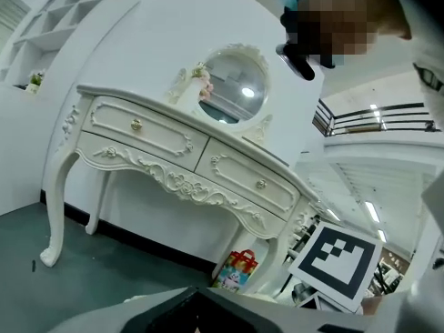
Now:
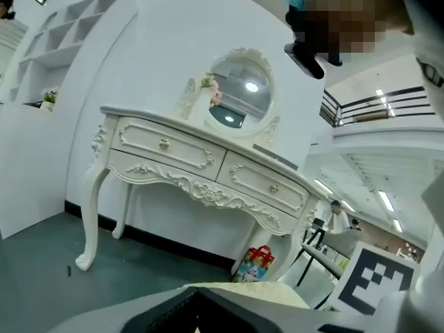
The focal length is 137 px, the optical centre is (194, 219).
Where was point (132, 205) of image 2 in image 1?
[108, 198]
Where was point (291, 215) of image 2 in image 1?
[279, 216]
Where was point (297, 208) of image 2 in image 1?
[285, 209]
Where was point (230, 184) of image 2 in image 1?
[211, 176]
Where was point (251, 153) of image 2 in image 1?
[237, 142]
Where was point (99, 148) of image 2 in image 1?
[70, 130]
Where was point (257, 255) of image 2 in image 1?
[240, 259]
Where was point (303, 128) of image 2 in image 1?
[295, 130]
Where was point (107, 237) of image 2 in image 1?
[79, 232]
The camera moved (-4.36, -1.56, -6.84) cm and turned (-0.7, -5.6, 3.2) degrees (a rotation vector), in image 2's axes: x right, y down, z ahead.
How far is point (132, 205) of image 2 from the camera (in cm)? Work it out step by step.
Match in image 1: (108, 198)
Lens distortion: too large to triangulate
Estimated depth ≈ 92.2 cm
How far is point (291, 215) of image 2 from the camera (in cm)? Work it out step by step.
Match in image 1: (279, 216)
Lens distortion: too large to triangulate
Estimated depth ≈ 48.2 cm
